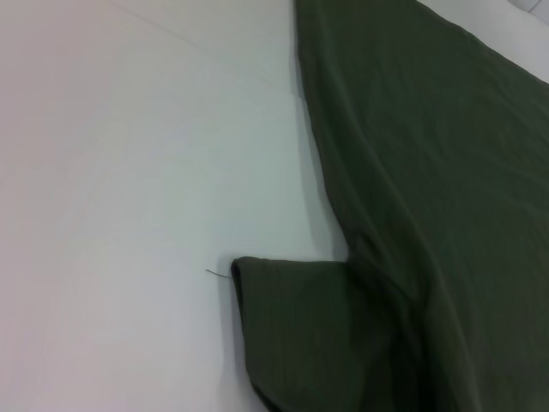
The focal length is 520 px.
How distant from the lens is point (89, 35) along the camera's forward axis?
0.274 metres

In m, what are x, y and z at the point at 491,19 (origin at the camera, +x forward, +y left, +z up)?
(0.714, -0.302, 0.256)

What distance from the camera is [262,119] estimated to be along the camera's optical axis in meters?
0.311

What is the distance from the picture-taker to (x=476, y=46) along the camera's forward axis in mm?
598

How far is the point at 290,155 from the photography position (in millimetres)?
304

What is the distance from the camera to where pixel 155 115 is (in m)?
0.265

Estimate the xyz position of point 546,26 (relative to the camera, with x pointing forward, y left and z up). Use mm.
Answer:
(872, -461, 303)

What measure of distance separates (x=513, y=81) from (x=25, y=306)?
0.578 m

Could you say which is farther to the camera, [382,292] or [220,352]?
[382,292]

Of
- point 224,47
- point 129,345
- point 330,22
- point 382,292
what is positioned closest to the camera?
point 129,345

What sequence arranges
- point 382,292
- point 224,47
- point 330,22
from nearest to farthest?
1. point 382,292
2. point 224,47
3. point 330,22

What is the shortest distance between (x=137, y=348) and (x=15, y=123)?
0.107 m

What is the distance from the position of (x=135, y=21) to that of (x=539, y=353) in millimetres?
301

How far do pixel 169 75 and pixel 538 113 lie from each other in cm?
45.2

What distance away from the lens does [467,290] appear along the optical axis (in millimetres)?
305

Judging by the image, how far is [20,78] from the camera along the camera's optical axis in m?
0.233

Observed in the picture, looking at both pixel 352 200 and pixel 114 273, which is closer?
pixel 114 273

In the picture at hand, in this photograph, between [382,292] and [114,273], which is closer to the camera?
[114,273]

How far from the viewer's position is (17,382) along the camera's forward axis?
0.531 feet

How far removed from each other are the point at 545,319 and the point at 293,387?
0.662 ft

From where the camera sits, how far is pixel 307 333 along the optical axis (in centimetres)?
23.4

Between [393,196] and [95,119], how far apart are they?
0.575 ft

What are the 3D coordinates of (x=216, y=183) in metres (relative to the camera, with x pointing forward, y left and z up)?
(0.259, 0.026, 0.013)
